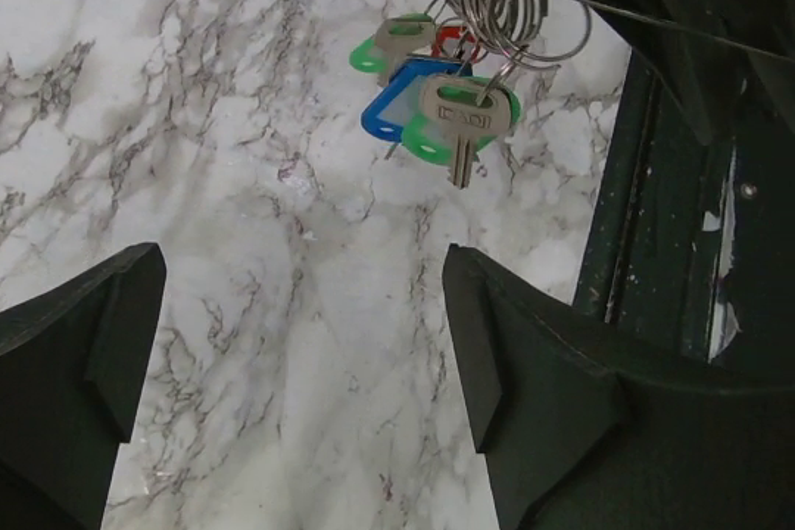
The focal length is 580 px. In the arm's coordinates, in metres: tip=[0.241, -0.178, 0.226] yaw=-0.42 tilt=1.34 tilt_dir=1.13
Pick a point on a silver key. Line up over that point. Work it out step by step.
Silver key: at (449, 100)
Going straight down, the gripper lands at: (282, 380)
Offset right in the picture ~ 0.042 m
Offset up in the picture ~ 0.048 m
Picture right, in the arm's axes = (cos(yaw), sin(yaw)) = (cos(-0.42), sin(-0.42)) = (0.913, -0.408)
Picture up, in the arm's axes = (-sin(yaw), cos(yaw)) = (0.408, 0.913)
Move = offset right * picture right + offset up * picture up = 0.042 * (0.913, -0.408) + 0.048 * (0.408, 0.913) = (0.058, 0.027) m
Goal = tip + move = (0.241, -0.178) + (0.058, 0.027) = (0.299, -0.151) m
Length of the move = sqrt(0.058**2 + 0.027**2) = 0.064 m
Lined up already (within 0.02 m)? 0.064 >= 0.02, so no
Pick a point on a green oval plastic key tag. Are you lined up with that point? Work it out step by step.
Green oval plastic key tag: at (423, 137)
Going straight down, the gripper lands at: (282, 380)
Offset right in the picture ~ 0.036 m
Offset up in the picture ~ 0.044 m
Picture right, in the arm's axes = (cos(yaw), sin(yaw)) = (cos(-0.42), sin(-0.42)) = (0.913, -0.408)
Picture up, in the arm's axes = (-sin(yaw), cos(yaw)) = (0.408, 0.913)
Move = offset right * picture right + offset up * picture up = 0.036 * (0.913, -0.408) + 0.044 * (0.408, 0.913) = (0.051, 0.025) m
Goal = tip + move = (0.241, -0.178) + (0.051, 0.025) = (0.292, -0.153) m
Length of the move = sqrt(0.051**2 + 0.025**2) = 0.057 m
Lined up (within 0.02 m)? 0.057 >= 0.02, so no
